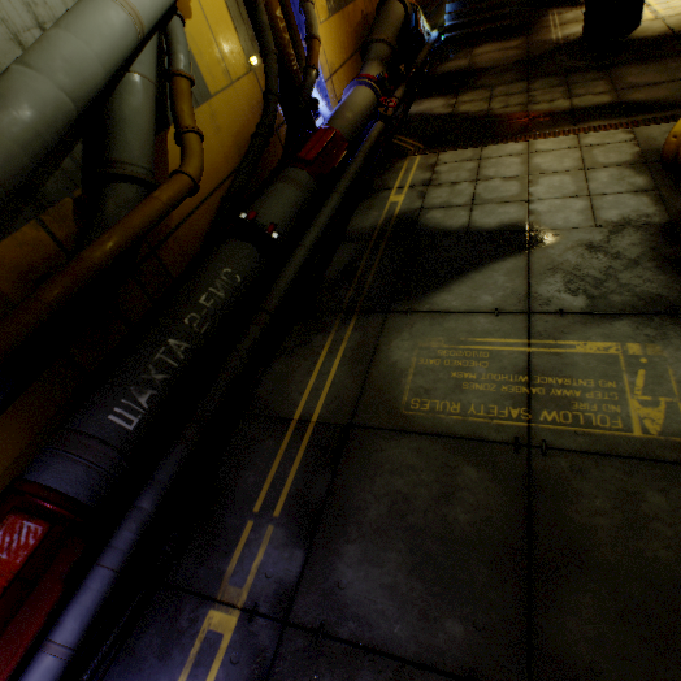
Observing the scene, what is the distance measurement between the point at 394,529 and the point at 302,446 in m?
1.11

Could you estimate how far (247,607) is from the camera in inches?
120

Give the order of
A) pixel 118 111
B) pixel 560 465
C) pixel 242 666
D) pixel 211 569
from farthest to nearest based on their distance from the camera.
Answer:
pixel 118 111
pixel 211 569
pixel 560 465
pixel 242 666

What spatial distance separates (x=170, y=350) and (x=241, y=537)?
1.89 metres

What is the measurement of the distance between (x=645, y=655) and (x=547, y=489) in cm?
96

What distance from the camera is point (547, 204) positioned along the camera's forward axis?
5305mm

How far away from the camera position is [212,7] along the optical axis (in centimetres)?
610

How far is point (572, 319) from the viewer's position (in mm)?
3919

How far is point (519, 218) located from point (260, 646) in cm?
517

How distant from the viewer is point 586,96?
7.30 meters

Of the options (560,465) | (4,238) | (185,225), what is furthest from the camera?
(185,225)

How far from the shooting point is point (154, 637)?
3.10 metres

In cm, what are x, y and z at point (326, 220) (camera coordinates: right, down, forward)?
(-20, -182, 615)

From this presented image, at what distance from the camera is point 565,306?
4050 millimetres

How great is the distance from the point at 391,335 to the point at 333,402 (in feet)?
3.19

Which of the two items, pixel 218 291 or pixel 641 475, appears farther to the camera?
pixel 218 291

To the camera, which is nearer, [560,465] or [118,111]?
[560,465]

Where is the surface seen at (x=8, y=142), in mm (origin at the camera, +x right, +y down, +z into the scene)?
(-2214, -1333, 2816)

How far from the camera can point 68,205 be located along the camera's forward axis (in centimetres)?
441

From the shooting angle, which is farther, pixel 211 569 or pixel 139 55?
pixel 139 55

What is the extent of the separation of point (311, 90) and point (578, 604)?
841cm

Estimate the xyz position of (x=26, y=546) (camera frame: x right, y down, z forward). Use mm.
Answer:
(-2158, 1409, 3086)

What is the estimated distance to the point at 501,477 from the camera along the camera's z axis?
123 inches
